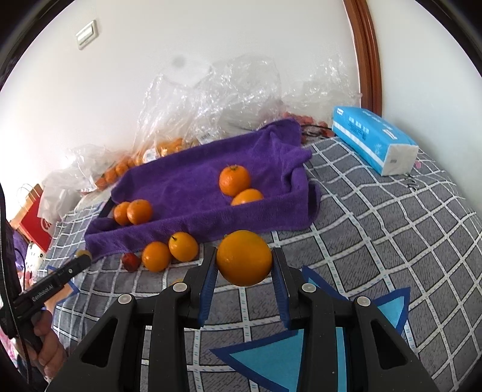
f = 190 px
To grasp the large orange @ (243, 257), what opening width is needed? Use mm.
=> 31 millimeters
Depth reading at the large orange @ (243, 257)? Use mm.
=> 97 millimeters
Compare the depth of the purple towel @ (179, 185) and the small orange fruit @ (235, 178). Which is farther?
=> The purple towel
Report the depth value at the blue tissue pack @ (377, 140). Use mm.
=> 201 millimeters
